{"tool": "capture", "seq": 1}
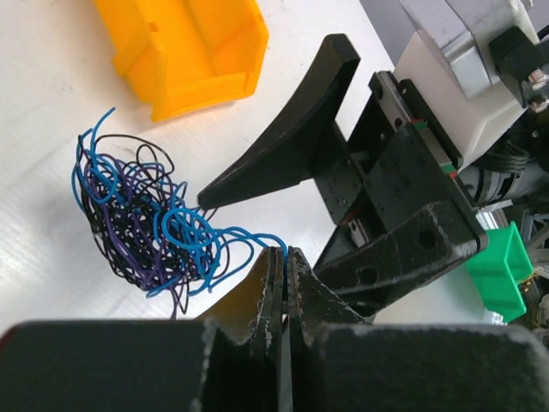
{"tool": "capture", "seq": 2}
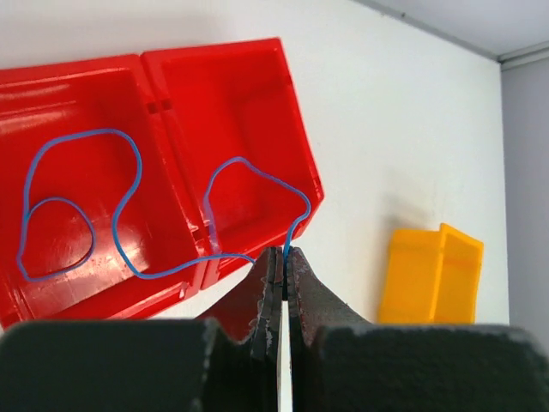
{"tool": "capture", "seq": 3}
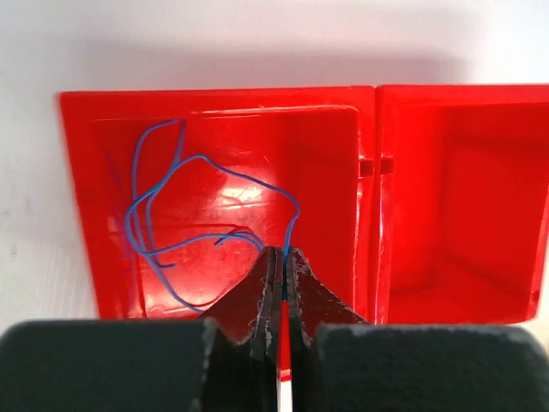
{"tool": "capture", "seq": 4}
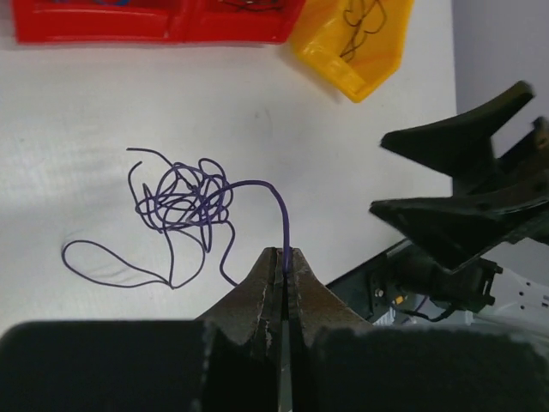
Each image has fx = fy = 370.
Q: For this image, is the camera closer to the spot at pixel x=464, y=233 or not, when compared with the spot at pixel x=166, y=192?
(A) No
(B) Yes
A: (B) Yes
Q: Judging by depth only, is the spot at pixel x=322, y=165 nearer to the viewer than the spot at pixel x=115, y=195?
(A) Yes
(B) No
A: (B) No
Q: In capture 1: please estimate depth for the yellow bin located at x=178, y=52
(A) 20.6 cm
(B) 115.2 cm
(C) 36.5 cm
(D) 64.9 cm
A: (C) 36.5 cm
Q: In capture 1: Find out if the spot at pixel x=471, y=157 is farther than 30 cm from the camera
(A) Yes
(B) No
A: (B) No
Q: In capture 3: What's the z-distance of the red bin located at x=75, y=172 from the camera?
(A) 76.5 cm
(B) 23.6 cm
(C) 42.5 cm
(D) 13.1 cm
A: (D) 13.1 cm
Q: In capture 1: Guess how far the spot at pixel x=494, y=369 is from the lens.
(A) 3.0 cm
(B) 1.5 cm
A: (A) 3.0 cm
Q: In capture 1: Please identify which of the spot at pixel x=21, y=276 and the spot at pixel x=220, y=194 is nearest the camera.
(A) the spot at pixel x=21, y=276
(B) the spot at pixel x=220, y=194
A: (B) the spot at pixel x=220, y=194
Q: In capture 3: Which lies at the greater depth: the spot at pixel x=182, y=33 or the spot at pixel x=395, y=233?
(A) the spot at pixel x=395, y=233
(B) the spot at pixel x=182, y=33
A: (A) the spot at pixel x=395, y=233
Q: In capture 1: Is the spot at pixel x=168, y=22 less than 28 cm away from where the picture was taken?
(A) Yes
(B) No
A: (B) No
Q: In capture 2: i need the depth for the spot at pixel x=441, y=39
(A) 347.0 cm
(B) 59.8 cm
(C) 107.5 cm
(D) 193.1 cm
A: (B) 59.8 cm
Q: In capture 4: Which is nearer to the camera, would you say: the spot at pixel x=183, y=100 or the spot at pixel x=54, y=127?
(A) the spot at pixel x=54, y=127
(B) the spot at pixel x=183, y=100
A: (A) the spot at pixel x=54, y=127
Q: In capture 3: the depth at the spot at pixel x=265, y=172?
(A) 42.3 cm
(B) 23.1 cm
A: (B) 23.1 cm
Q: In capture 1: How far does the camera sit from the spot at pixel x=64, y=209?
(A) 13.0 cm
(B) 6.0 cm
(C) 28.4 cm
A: (C) 28.4 cm
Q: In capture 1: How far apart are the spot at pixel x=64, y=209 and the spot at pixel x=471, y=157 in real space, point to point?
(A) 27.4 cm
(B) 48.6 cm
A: (A) 27.4 cm
